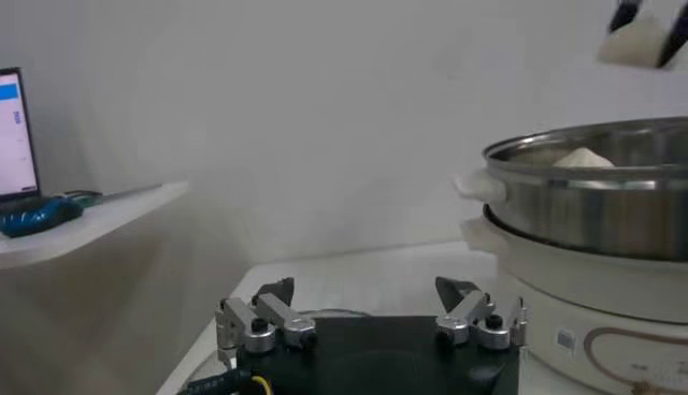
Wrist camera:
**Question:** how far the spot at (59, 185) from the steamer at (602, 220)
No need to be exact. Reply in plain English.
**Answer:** That's roughly 97 cm.

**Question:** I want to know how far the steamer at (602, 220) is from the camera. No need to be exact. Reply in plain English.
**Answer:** I'd say 28 cm.

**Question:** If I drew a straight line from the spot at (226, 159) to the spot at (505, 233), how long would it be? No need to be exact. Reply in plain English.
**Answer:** approx 56 cm

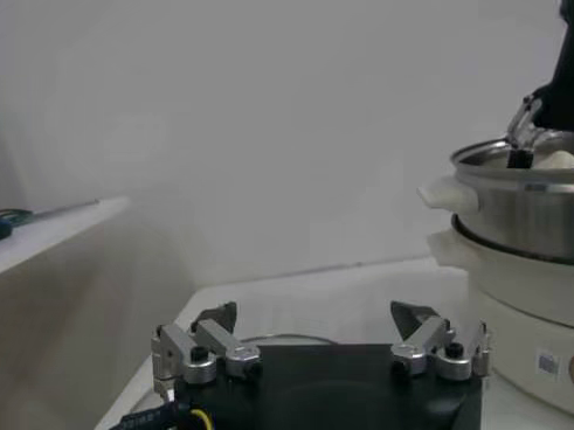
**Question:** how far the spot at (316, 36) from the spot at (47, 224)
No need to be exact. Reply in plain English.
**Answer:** That's roughly 51 cm.

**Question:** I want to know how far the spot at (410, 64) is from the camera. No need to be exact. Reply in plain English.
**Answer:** I'd say 65 cm.

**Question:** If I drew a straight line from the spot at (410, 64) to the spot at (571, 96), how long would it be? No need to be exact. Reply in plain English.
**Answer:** approx 34 cm

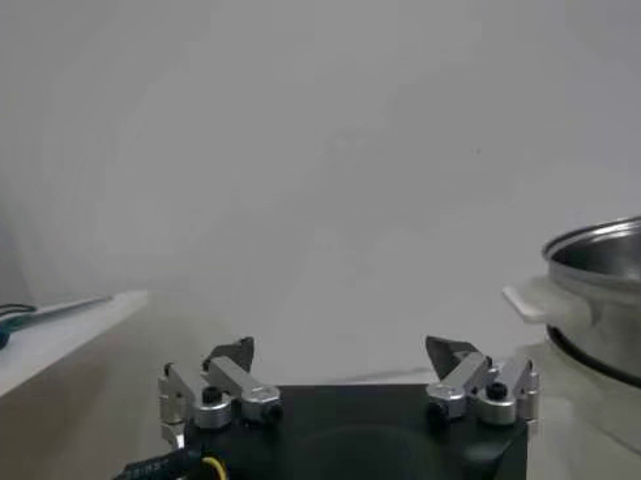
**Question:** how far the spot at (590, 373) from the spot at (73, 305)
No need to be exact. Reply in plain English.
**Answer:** That's roughly 60 cm.

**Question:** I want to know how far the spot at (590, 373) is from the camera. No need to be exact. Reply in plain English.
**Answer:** I'd say 31 cm.

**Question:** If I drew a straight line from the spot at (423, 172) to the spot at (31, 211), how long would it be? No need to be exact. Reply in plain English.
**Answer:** approx 65 cm

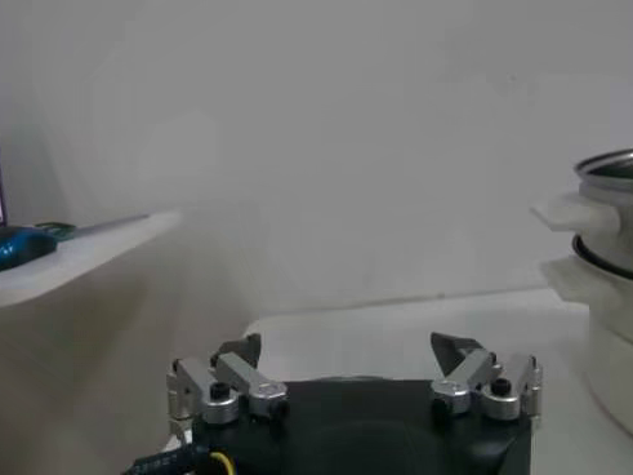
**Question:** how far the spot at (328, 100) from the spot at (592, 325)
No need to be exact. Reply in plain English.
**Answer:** That's roughly 47 cm.

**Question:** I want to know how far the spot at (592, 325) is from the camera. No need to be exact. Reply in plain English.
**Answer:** I'd say 38 cm.

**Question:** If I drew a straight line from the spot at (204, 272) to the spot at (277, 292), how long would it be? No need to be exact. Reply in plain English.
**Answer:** approx 14 cm

